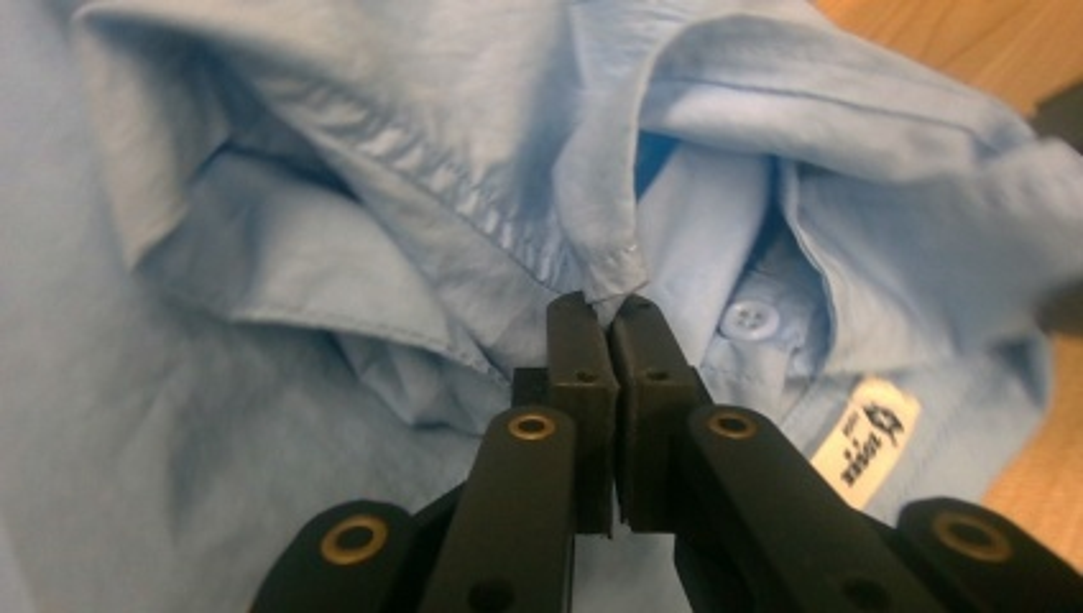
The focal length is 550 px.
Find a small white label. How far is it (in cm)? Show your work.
Position in the image: (859, 453)
Edge pixels: (839, 425), (896, 459)
Span in pixels = √((896 − 839)² + (459 − 425)²) = 66 px
True span ≈ 1.3 cm
Depth = focal length × true span / span in pixels = 550 × 1.3 / 66 = 10.8 cm
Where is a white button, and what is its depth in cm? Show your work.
Position in the image: (749, 317)
Edge pixels: (721, 320), (777, 320)
Span in pixels = 777 − 721 = 56 px
True span ≈ 1.2 cm
Depth = focal length × true span / span in pixels = 550 × 1.2 / 56 = 11.8 cm
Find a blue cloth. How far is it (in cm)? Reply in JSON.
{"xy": [295, 246], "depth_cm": 11.3}
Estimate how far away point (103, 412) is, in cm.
10.4
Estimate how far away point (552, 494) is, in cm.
6.0
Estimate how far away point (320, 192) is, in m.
0.122
